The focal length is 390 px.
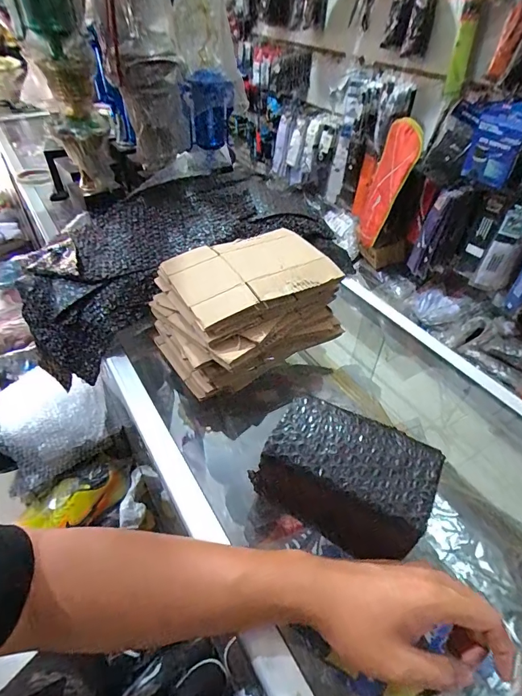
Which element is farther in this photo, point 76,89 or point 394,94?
point 394,94

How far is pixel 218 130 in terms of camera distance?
788 millimetres

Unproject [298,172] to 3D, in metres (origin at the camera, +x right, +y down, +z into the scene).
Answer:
(0.248, -1.151, 2.584)

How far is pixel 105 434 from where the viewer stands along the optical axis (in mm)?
985

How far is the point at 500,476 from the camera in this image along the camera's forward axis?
7.065ft

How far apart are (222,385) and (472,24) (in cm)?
197.9

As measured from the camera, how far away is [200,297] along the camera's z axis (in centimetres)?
48.8

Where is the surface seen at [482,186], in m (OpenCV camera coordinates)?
(0.921, -0.672, 1.637)

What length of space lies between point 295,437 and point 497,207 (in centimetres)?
176.6

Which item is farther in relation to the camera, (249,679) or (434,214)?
(434,214)

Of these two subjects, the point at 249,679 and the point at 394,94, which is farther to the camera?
the point at 394,94

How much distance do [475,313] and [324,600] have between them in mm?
1877

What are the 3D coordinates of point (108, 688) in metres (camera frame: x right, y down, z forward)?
(-0.333, 0.742, 0.859)

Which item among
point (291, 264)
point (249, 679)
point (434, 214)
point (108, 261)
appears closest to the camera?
point (291, 264)

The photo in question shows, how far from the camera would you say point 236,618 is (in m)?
0.303

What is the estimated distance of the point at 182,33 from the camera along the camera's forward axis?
0.728 m

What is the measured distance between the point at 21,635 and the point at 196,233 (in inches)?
20.89

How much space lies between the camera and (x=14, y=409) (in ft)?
3.259

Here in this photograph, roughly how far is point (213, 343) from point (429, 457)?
0.837 feet

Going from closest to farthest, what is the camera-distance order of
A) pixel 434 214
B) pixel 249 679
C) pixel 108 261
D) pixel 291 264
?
pixel 291 264 → pixel 108 261 → pixel 249 679 → pixel 434 214

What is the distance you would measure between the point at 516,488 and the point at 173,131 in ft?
7.646

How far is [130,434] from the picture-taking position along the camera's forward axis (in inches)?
39.61

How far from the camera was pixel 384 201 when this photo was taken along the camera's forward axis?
201.2 cm
